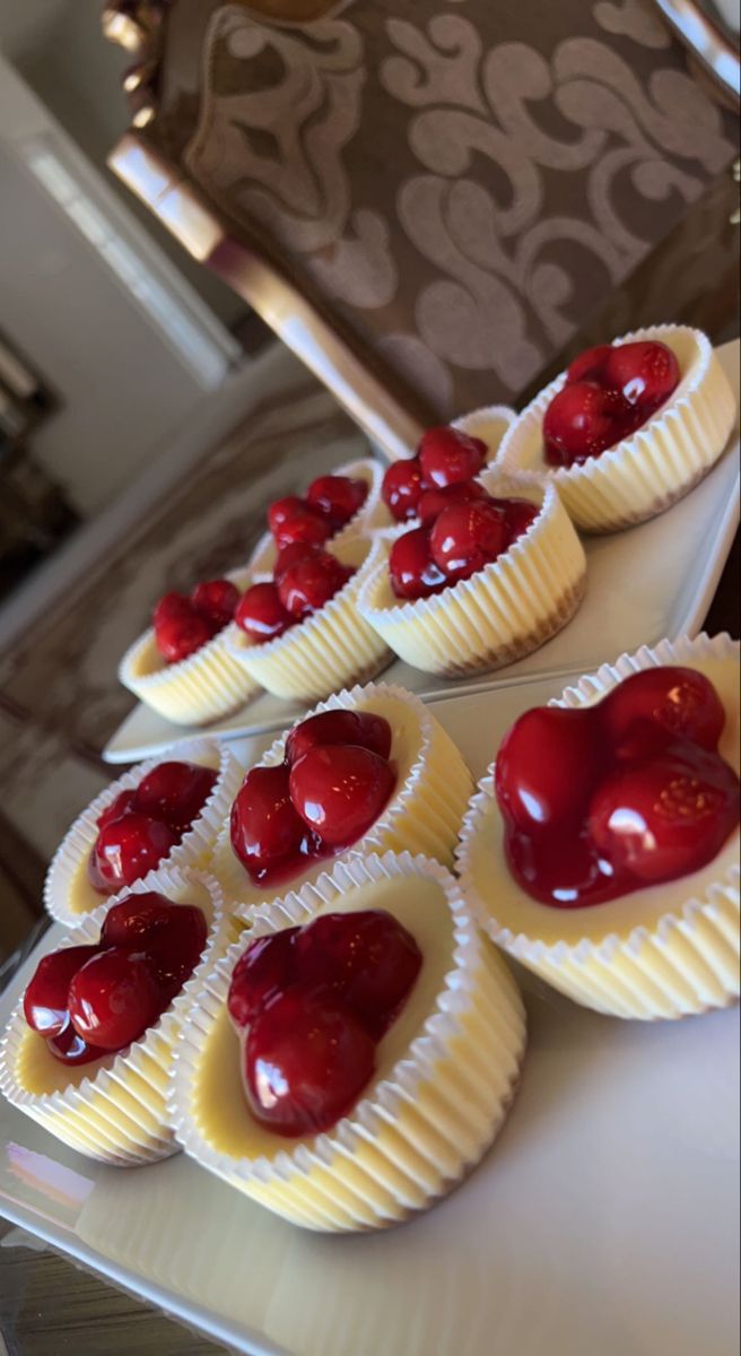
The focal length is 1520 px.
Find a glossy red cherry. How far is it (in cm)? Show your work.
Location: (305, 1062)
Endpoints: (290, 1135), (320, 991)
Size in the image = sqrt((320 - 290)^2 + (1135 - 991)^2) = 147 px
Real size: about 2.6 cm
Distance = focal length * real size / size in the image = 1520 * 2.6 / 147 = 26.9 cm
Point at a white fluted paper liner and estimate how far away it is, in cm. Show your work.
Location: (408, 1084)
Endpoints: (262, 1202), (476, 929)
Size in the image = sqrt((476 - 262)^2 + (1202 - 929)^2) = 347 px
Real size: about 6.2 cm
Distance = focal length * real size / size in the image = 1520 * 6.2 / 347 = 27.2 cm
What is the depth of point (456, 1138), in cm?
26.9
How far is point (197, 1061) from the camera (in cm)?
29.2
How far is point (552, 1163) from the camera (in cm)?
26.5
